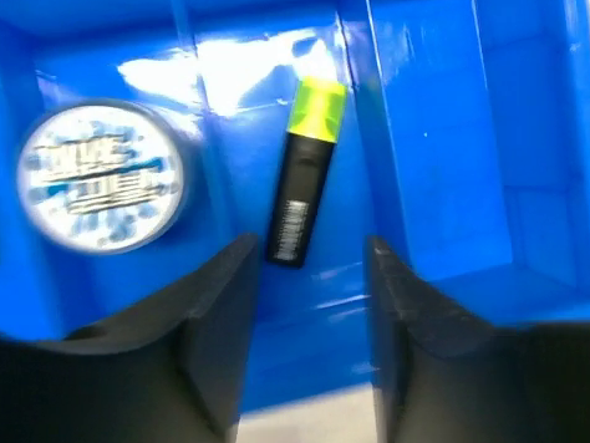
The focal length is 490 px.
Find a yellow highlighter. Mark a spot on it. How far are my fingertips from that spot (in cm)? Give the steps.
Where the fingertips would meet: at (310, 245), depth ≈ 14.9 cm
Yellow highlighter: at (319, 105), depth ≈ 25.9 cm
Forward = object depth - fingertip depth = 25.9 - 14.9 = 11.0 cm
Right of the fingertips ≈ 0.1 cm
Down from the fingertips ≈ -6.2 cm
Distance = √(forward² + right² + down²) = √(11.0² + 0.1² + (-6.2)²) = 12.6 cm
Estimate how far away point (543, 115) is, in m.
0.242
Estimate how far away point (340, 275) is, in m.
0.287
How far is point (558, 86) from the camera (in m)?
0.227
